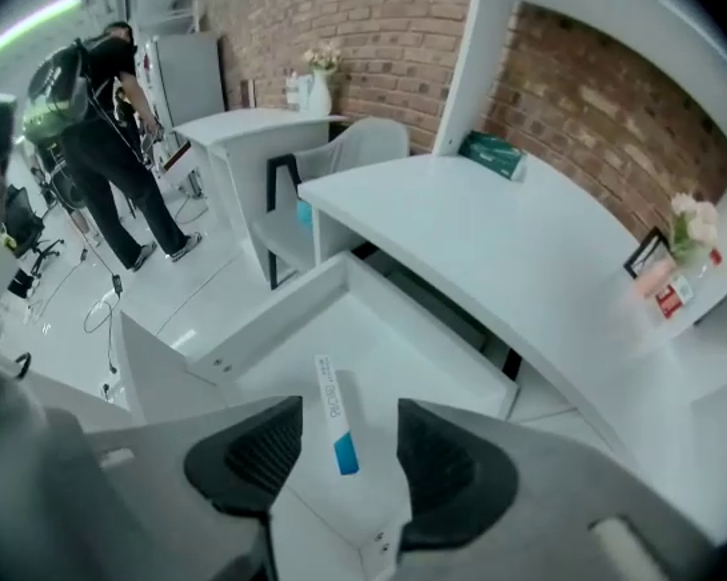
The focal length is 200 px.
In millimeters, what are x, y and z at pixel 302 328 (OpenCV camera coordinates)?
(-105, 66, 330)

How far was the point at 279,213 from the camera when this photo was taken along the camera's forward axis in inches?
28.38

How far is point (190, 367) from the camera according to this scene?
0.643ft

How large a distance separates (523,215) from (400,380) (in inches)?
13.89

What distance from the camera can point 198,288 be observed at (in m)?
0.969

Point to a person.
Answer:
(91,131)

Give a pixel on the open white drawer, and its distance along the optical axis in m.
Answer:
(258, 328), 0.265 m

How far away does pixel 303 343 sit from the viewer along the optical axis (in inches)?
12.43

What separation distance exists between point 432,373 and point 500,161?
0.530m

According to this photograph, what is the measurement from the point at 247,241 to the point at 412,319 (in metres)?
1.314

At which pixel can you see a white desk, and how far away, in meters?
(483,236), 0.215 meters

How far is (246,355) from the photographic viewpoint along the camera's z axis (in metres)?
0.276

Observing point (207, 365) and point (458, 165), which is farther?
point (458, 165)

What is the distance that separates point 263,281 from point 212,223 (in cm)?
84.7

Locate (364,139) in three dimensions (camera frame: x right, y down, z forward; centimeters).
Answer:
(1.2, -58.8, 67.4)

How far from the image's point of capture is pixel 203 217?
53.12 inches

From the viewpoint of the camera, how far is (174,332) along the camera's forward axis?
797 millimetres

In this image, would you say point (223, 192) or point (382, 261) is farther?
point (223, 192)

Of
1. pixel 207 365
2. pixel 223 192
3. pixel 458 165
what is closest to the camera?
pixel 207 365

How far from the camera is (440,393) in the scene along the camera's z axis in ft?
0.942
